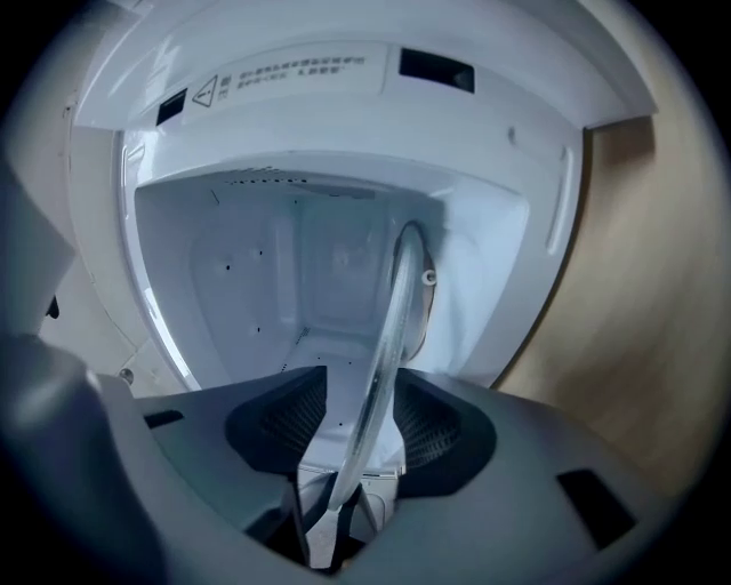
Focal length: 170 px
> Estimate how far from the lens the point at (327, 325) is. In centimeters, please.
The camera is 38.4 cm from the point at (327, 325).
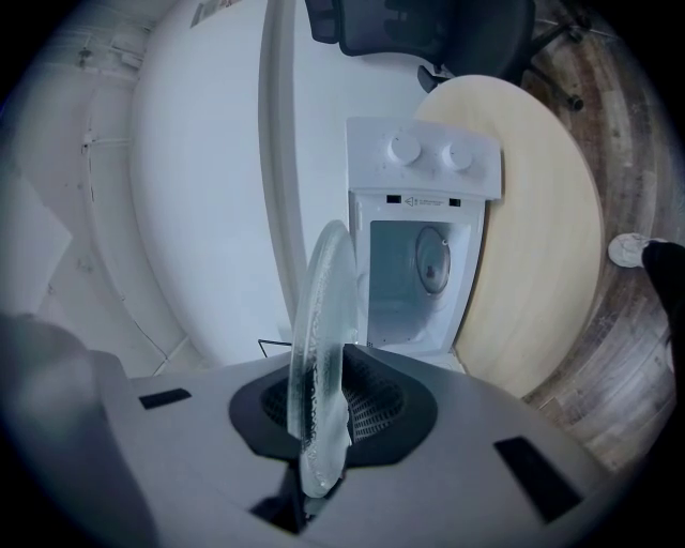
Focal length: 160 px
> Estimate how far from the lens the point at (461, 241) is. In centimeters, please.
The camera is 25.7 cm from the point at (461, 241).
